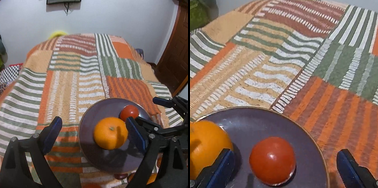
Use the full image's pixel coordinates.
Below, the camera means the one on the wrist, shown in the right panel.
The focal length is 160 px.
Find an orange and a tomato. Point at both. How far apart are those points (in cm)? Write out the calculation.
Orange: pixel (200, 147), depth: about 13.0 cm
Tomato: pixel (272, 160), depth: about 13.8 cm
Offset across the image: about 6.8 cm
Depth offset = 13.8 - 13.0 = 0.8 cm
Distance = sqrt(offset across the image^2 + depth offset^2) = sqrt(6.8^2 + 0.8^2) = 6.8 cm
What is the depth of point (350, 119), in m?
0.213
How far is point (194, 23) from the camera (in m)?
1.134
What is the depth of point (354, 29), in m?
0.348
